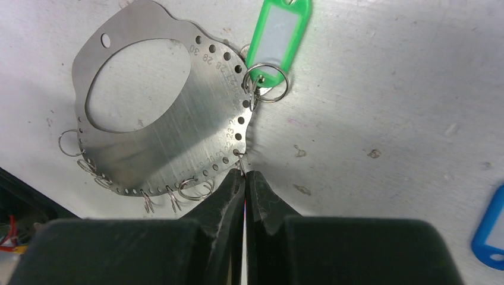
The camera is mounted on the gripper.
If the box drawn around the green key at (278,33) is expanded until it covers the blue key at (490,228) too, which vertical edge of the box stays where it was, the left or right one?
left

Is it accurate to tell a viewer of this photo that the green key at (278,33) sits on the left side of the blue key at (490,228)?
yes

